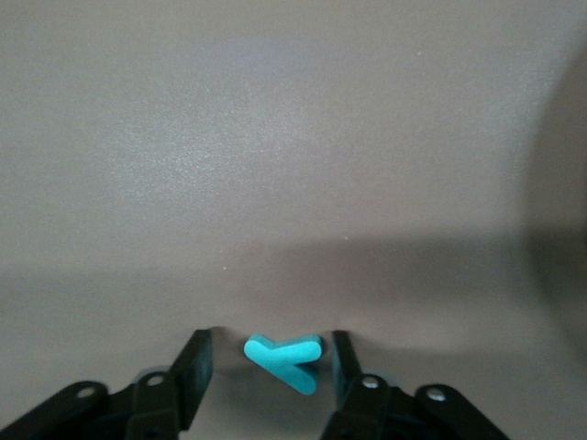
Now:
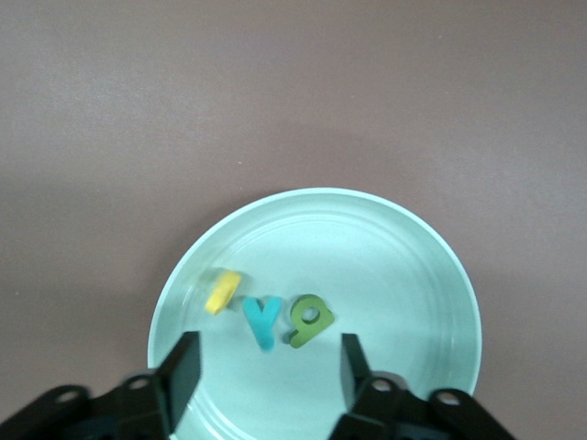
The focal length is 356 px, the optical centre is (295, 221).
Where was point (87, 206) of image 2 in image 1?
[409, 86]
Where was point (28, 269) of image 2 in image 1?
[353, 201]
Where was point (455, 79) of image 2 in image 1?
out of view
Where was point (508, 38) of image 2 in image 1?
out of view
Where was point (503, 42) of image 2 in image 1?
out of view
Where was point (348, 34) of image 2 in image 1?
out of view
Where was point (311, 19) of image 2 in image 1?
out of view
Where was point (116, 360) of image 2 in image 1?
[511, 303]
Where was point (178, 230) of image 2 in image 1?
[553, 76]
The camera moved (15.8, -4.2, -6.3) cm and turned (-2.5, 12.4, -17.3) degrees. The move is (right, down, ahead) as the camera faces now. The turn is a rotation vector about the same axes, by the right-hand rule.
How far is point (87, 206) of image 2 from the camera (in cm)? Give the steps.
In image 1: (409, 86)
Lens distortion: small
With the camera's turn undone = (409, 86) rotated by (2.5, -12.4, 17.3) degrees = (366, 104)
Parallax in x = 366 - 87 = 279 px
Pixels from centre = 366 - 295 = 71 px
Depth = (focal length × move right - pixels from centre × move ahead) / parallax = (356 × 15.8 - 71 × (-6.3)) / 279 = (5624.8 - (-447.3)) / 279 = 6072.1 / 279 = 21.8 cm
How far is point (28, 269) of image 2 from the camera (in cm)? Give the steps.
In image 1: (353, 201)
Lens distortion: small
With the camera's turn undone = (353, 201) rotated by (2.5, -12.4, 17.3) degrees = (282, 192)
Parallax in x = 282 - 28 = 254 px
Pixels from centre = 282 - 295 = -13 px
Depth = (focal length × move right - pixels from centre × move ahead) / parallax = (356 × 15.8 - (-13) × (-6.3)) / 254 = (5624.8 - 81.9) / 254 = 5542.9 / 254 = 21.8 cm
